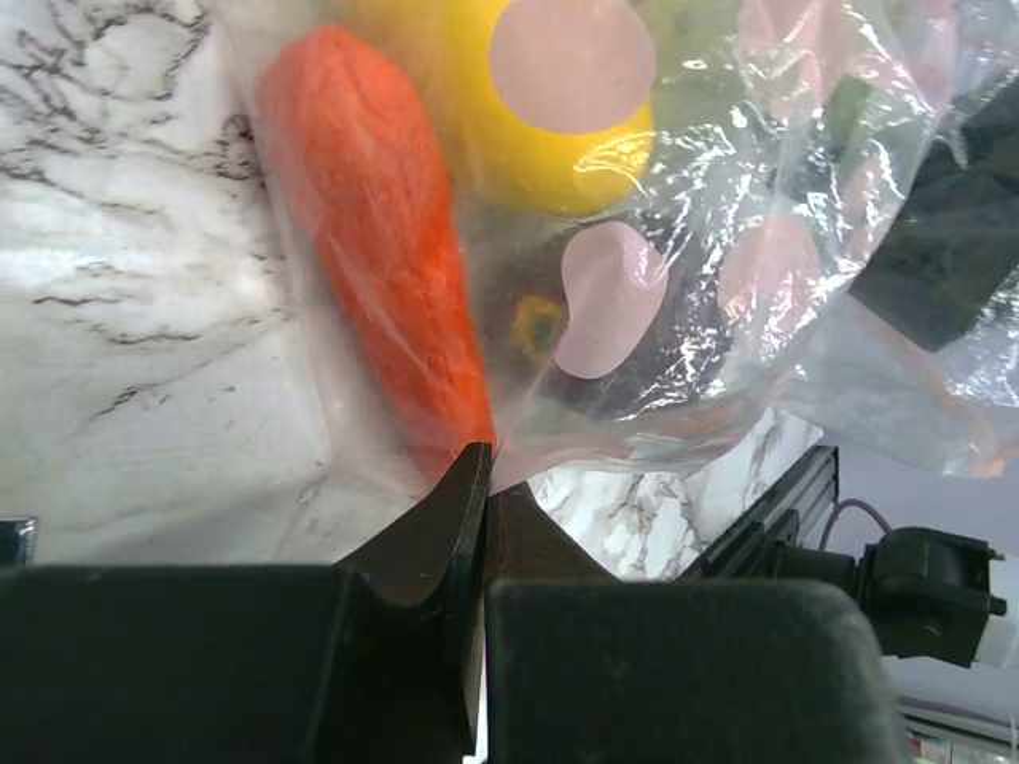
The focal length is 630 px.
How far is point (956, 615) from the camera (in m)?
0.407
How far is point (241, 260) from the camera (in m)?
0.142
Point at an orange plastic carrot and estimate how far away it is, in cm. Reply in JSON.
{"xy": [344, 131], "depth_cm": 13.7}
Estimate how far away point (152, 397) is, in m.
0.127
